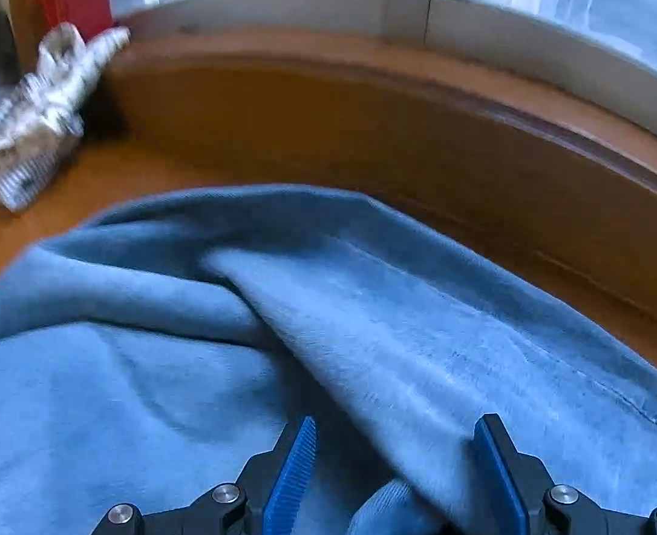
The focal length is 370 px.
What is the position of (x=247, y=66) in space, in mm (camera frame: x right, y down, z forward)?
(-64, -150, 245)

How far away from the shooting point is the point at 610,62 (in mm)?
186

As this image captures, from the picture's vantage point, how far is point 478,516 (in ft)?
0.287

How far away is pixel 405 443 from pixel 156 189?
275mm

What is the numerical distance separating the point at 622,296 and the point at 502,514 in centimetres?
18.8

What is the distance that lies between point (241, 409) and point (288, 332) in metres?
0.039

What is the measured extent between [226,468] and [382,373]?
0.070 metres

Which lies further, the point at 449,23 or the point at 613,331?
the point at 449,23

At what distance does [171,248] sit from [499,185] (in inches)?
7.13

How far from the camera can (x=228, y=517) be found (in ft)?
0.221

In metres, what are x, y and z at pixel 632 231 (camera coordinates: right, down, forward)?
(0.169, -0.028, 0.159)

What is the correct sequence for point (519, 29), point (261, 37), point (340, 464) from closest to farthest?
point (340, 464)
point (519, 29)
point (261, 37)

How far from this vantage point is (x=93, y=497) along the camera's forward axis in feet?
0.347

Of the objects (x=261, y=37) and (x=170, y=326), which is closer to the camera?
(x=170, y=326)

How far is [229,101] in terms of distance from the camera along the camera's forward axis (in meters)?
0.271

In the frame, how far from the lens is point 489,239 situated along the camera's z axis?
0.220 metres

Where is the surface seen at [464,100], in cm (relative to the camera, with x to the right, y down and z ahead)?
(7.2, -9.8, 18.7)

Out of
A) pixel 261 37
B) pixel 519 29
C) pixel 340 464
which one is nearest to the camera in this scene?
pixel 340 464

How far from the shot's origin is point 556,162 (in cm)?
16.9

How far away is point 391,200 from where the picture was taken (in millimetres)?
247

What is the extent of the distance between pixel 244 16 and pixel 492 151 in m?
0.331

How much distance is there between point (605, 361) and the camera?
129 millimetres
